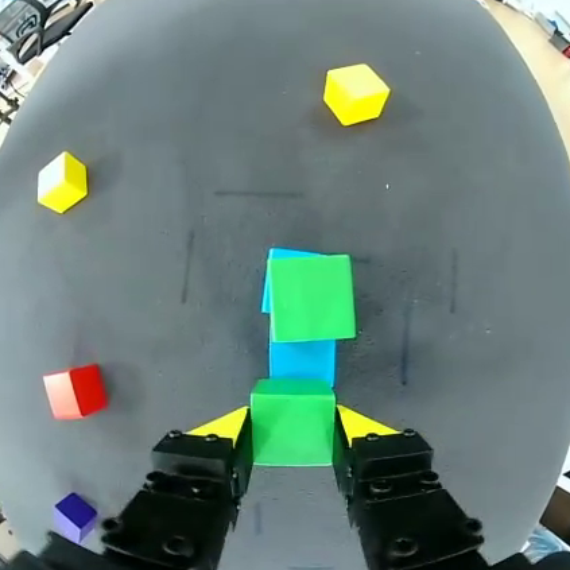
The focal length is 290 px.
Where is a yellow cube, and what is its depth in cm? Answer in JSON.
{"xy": [355, 90], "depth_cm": 13.3}
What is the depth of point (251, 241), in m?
0.15
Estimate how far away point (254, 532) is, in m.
0.15
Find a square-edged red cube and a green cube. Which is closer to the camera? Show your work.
Square-edged red cube: at (76, 390), depth: about 12.3 cm
Green cube: at (310, 289), depth: about 9.8 cm
Comparison: 9.8 < 12.3
Closer: green cube
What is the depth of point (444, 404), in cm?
15.3
